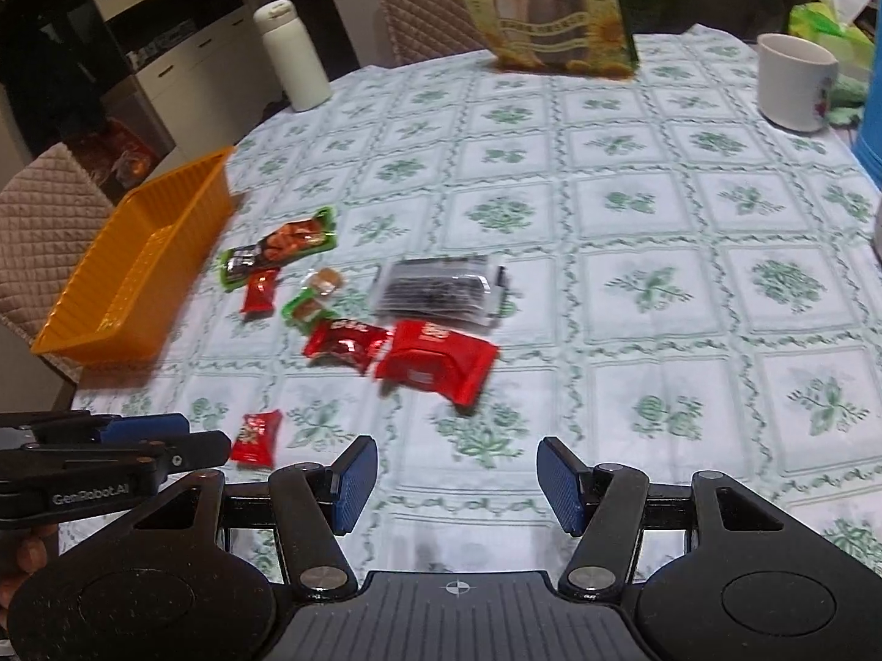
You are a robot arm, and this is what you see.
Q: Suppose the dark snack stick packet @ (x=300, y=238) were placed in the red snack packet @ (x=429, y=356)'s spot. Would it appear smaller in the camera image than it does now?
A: no
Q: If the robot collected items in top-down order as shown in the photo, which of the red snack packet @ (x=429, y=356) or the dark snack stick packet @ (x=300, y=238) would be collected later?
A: the red snack packet
